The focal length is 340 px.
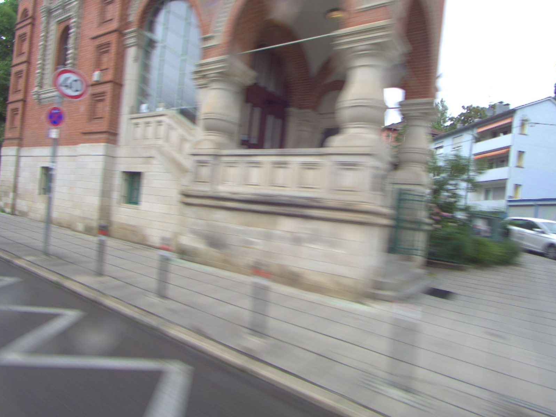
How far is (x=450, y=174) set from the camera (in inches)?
503

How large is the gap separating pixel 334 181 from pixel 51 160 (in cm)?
1120

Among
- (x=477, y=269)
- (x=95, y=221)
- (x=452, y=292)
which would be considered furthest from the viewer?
(x=95, y=221)

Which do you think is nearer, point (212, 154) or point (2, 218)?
point (212, 154)

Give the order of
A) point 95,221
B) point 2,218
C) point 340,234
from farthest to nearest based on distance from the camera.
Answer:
1. point 2,218
2. point 95,221
3. point 340,234

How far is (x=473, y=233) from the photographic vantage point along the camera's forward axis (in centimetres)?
966

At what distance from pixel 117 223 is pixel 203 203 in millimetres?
4127

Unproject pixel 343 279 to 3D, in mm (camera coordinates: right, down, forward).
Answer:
(1116, 1153, 5700)

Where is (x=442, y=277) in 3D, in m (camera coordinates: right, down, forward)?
(4.18, 1.70, 8.46)

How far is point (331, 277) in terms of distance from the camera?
5.84 m

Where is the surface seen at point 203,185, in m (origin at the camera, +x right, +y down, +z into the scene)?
(-1.67, -0.51, 7.91)

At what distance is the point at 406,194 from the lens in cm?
820

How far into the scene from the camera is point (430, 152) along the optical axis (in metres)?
8.86

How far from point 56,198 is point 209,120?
753 centimetres

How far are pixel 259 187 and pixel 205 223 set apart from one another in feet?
5.12

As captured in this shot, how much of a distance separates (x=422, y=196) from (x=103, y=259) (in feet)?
24.0

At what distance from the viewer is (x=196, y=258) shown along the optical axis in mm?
7797

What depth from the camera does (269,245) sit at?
663 cm

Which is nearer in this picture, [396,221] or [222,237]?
[222,237]

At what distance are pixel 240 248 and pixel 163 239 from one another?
294 cm

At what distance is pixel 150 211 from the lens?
9479 millimetres

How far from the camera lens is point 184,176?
28.7 feet

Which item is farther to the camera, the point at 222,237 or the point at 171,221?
the point at 171,221
